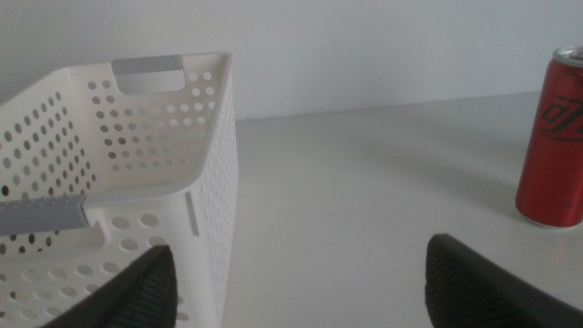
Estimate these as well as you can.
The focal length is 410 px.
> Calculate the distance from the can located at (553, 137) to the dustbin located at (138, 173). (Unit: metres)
0.423 m
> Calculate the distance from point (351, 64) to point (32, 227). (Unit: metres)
0.506 m
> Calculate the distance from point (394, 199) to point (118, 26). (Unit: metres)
0.435 m
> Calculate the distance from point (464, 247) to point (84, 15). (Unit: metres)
0.598 m
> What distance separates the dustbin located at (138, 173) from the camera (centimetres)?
48.8 cm
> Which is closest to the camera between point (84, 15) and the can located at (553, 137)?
the can located at (553, 137)
